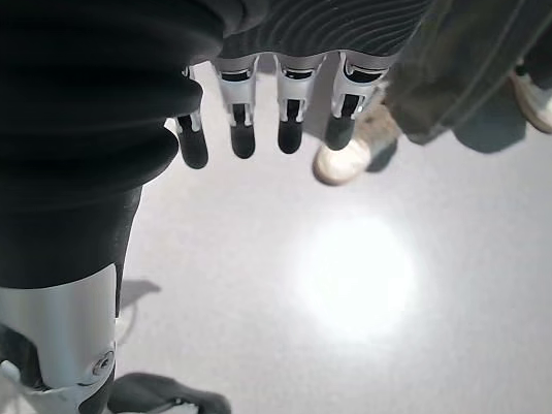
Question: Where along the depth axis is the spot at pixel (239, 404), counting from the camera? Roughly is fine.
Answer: 518 mm

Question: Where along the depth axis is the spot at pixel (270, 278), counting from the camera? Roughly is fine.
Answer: 570 mm

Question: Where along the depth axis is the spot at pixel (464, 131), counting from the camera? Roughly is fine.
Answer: 660 mm

